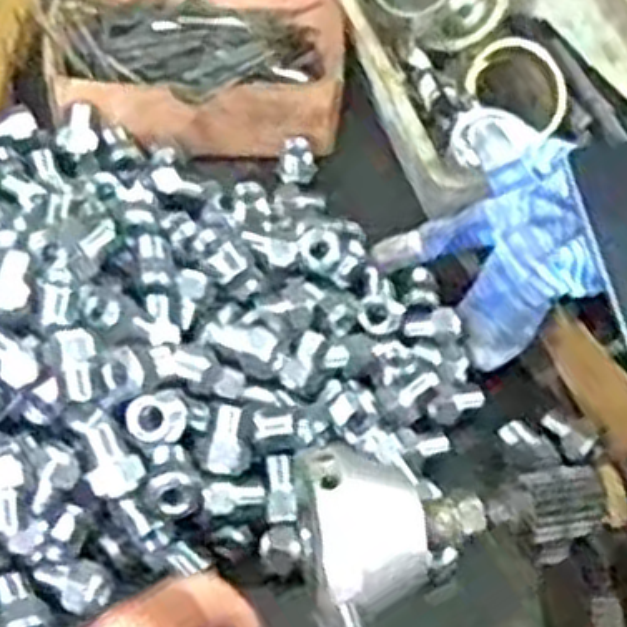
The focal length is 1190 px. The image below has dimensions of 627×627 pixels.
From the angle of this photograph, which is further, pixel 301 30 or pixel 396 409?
pixel 301 30

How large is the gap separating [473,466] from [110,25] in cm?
36.4

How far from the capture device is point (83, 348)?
1.596 ft

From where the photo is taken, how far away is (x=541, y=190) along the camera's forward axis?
600mm

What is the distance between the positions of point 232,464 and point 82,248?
12.1 centimetres

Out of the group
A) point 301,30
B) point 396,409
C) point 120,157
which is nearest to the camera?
point 396,409

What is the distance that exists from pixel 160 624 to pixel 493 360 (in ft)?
0.875

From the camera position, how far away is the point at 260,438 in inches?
20.09

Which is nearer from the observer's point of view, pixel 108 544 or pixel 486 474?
pixel 108 544

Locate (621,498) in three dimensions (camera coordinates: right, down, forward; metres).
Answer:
(0.091, 0.054, 0.348)

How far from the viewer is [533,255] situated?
23.18 inches

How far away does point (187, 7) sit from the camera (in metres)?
0.753

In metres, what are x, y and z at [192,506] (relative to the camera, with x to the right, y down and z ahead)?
(-0.050, 0.079, 0.484)

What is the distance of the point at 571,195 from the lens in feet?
1.977

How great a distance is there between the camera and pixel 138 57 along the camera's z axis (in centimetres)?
72.6

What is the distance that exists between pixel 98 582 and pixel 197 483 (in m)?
0.060

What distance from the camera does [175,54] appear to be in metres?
0.730

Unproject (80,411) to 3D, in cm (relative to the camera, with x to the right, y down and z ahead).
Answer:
(-9.7, 4.1, 49.5)

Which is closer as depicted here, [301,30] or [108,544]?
[108,544]

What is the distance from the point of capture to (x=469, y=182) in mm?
605

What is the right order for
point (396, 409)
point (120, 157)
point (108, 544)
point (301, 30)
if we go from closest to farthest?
point (108, 544)
point (396, 409)
point (120, 157)
point (301, 30)

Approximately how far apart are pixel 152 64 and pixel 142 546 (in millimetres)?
334

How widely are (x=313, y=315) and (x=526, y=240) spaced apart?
4.44 inches
